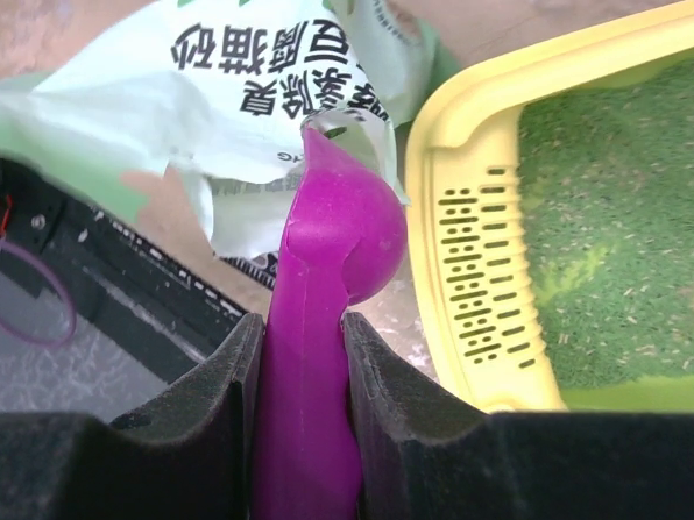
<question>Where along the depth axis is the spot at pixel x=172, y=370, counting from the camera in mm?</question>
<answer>502</answer>
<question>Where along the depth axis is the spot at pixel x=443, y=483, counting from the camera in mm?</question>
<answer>48</answer>
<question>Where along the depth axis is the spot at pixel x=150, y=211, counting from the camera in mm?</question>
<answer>492</answer>
